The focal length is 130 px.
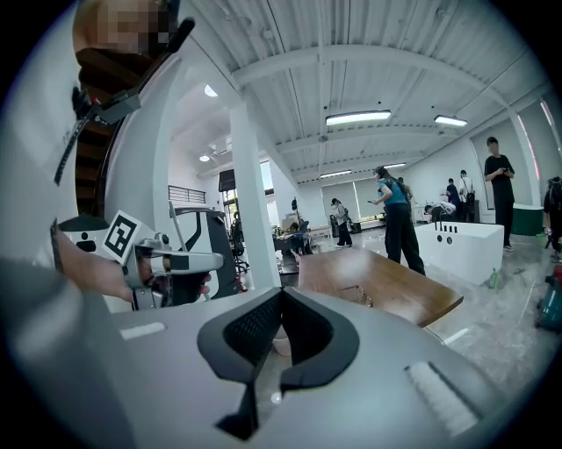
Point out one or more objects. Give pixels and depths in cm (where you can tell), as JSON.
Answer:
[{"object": "glasses", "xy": [356, 296]}, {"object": "table", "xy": [396, 288], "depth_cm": 41.3}]

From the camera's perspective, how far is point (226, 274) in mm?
1207

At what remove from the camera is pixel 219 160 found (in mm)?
5990

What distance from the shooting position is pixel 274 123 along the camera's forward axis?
2097mm

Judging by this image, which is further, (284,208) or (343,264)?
(284,208)

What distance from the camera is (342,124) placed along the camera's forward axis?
2236 millimetres

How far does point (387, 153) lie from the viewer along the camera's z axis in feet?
11.278

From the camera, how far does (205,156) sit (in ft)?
18.706

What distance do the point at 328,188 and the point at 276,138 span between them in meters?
3.484

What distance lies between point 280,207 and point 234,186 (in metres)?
4.334

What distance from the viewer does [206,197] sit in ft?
24.543

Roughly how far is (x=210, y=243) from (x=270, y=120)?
2.253 metres

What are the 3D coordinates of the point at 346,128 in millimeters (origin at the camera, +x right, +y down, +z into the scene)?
(1387, -2037, 2348)

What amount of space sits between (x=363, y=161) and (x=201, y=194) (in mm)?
8557

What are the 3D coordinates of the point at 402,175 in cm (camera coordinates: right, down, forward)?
(475.7, -185.0, 400.9)

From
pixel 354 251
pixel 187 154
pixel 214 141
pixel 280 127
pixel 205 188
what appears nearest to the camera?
pixel 354 251

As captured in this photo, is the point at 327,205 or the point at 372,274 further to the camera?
the point at 327,205

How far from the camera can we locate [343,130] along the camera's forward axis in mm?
2385
